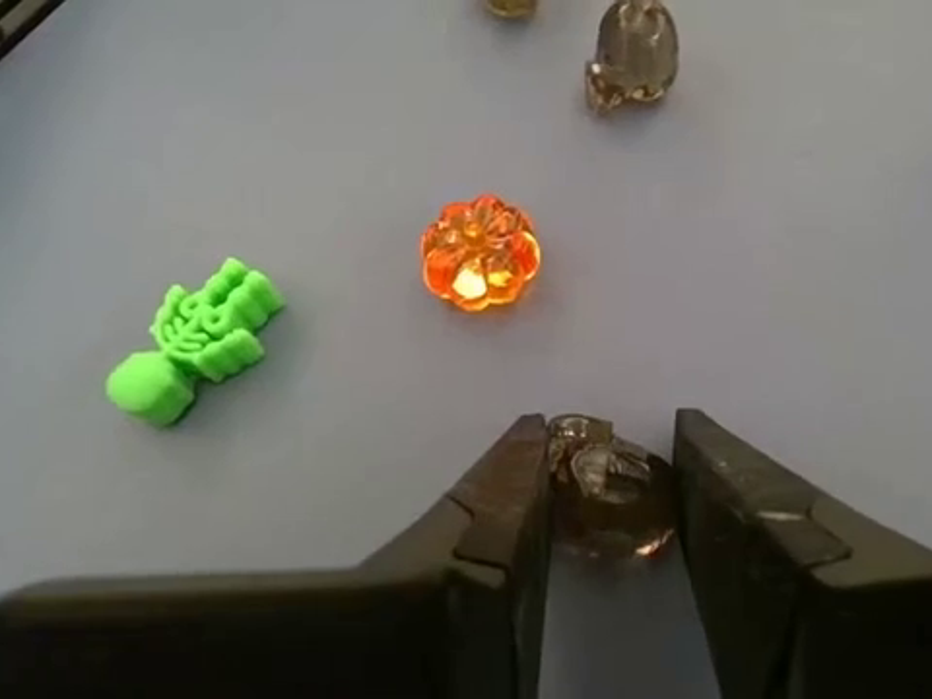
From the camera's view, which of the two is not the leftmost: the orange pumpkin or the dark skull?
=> the dark skull
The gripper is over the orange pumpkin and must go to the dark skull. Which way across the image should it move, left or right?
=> right
